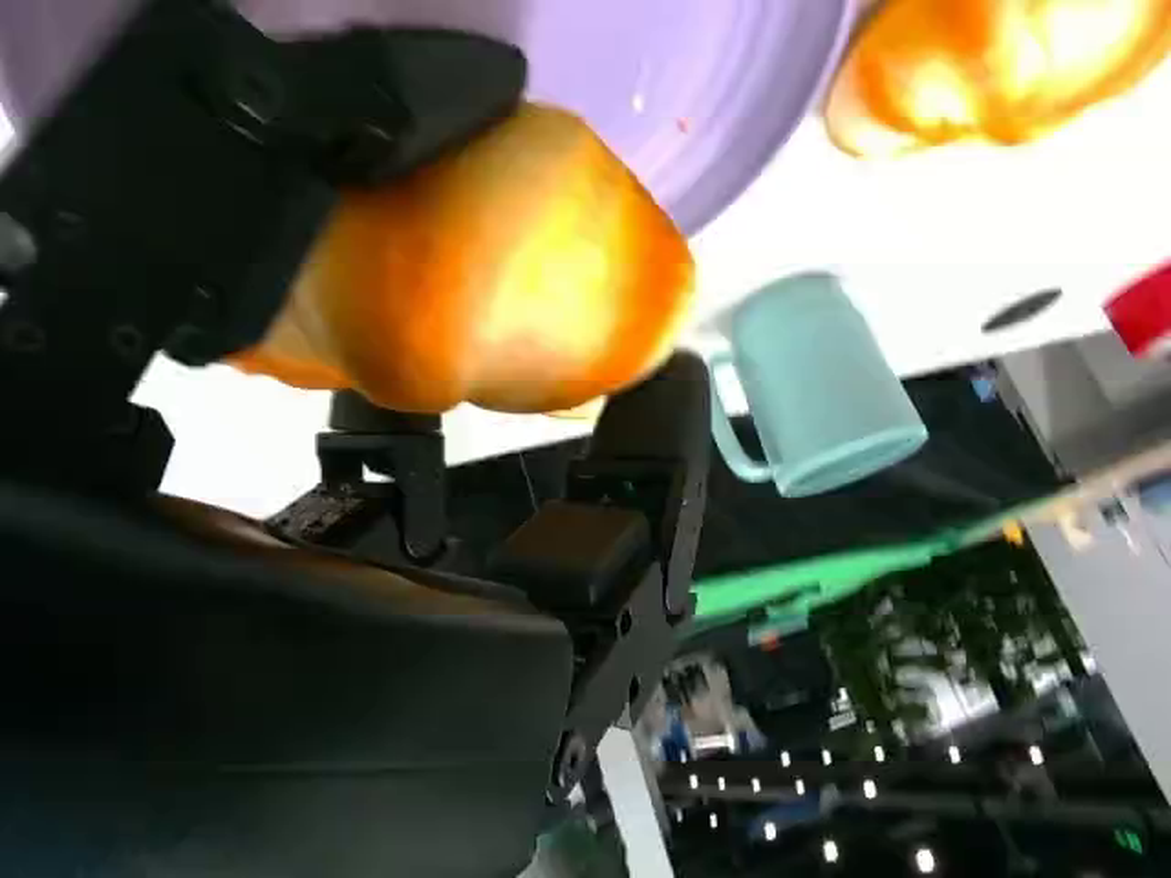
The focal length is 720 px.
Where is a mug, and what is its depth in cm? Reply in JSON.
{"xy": [835, 419], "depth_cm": 34.1}
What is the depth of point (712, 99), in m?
0.222
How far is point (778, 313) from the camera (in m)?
0.362
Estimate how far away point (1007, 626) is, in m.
3.887
